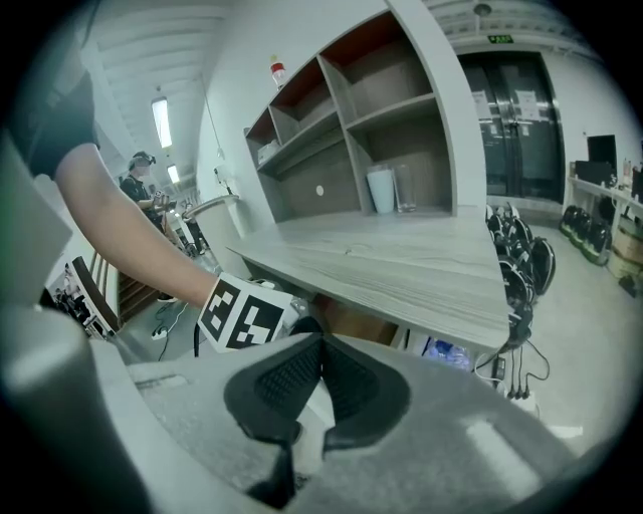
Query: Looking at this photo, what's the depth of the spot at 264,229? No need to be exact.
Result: In this image, the depth of the spot at 264,229 is roughly 0.84 m.
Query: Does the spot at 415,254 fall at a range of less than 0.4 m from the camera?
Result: yes
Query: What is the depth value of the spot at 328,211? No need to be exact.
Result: Along the camera's viewing axis, the spot at 328,211 is 0.74 m out.
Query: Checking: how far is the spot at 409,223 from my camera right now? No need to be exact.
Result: The spot at 409,223 has a depth from the camera of 0.32 m.
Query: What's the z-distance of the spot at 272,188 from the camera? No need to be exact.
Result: The camera's distance to the spot at 272,188 comes out to 0.85 m.
